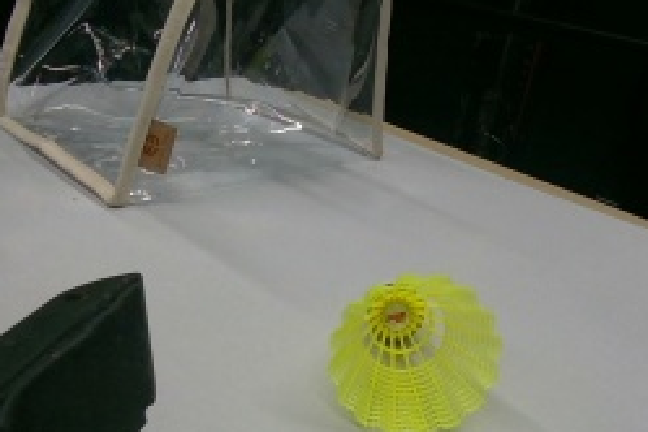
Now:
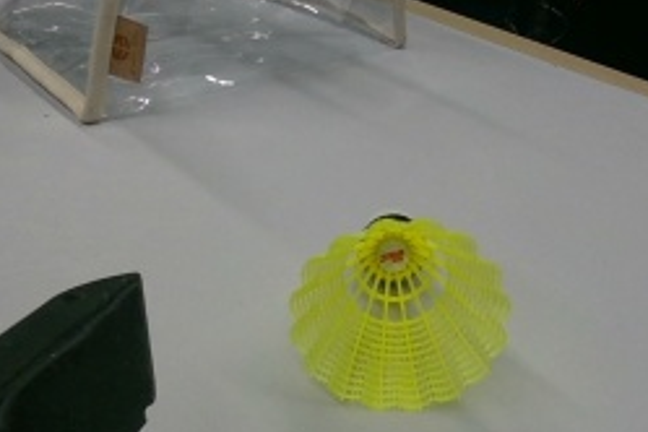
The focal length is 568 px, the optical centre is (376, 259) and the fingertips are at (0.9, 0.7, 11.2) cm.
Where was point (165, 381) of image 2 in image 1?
[213, 412]
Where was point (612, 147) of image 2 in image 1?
[563, 243]
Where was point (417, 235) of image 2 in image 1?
[416, 298]
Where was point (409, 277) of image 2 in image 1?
[410, 334]
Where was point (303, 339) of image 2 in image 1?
[336, 371]
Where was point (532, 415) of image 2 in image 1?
out of view
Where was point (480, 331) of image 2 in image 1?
[475, 370]
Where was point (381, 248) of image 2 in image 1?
[387, 310]
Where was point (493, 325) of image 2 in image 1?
[487, 363]
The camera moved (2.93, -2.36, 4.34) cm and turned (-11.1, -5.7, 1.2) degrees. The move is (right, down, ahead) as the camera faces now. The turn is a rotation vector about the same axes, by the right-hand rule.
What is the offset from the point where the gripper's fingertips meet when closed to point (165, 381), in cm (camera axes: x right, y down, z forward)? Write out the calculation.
Match in image 1: (213, 412)
Lens distortion: small
Corrected for the turn = (213, 412) rotated by (11.1, 5.7, -1.2) degrees = (279, 299)
Disparity in x = 279 - 165 = 114 px
Pixels from centre = 279 - 376 = -97 px
Depth = (focal length * move right - pixels from centre * move ahead) / disparity = (568 * 2.93 - (-97) * 4.34) / 114 = (1664.24 - (-420.98)) / 114 = 2085.22 / 114 = 18.3 cm
Right of the camera = (x - centre x) * depth / focal length = (165 - 376) * 18.3 / 568 = -6.8 cm
Down from the camera = (y - centre y) * depth / focal length = (381 - 259) * 18.3 / 568 = 3.9 cm
From the fingertips = (right, down, depth) - fingertips = (-6.8, 3.9, 18.3) - (0.9, 0.7, 11.2) = (-7.7, 3.2, 7.1) cm
Would the fingertips close on that exact spot? no
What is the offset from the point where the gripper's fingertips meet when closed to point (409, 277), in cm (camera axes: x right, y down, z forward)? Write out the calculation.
Match in image 1: (410, 334)
Lens distortion: small
Corrected for the turn = (410, 334) rotated by (11.1, 5.7, -1.2) degrees = (467, 222)
Disparity in x = 467 - 409 = 58 px
Pixels from centre = 467 - 376 = 91 px
Depth = (focal length * move right - pixels from centre * move ahead) / disparity = (568 * 2.93 - 91 * 4.34) / 58 = (1664.24 - 394.94) / 58 = 1269.3 / 58 = 21.9 cm
Right of the camera = (x - centre x) * depth / focal length = (409 - 376) * 21.9 / 568 = 1.3 cm
Down from the camera = (y - centre y) * depth / focal length = (277 - 259) * 21.9 / 568 = 0.7 cm
From the fingertips = (right, down, depth) - fingertips = (1.3, 0.7, 21.9) - (0.9, 0.7, 11.2) = (0.4, 0.0, 10.7) cm
Would the fingertips close on that exact spot? no
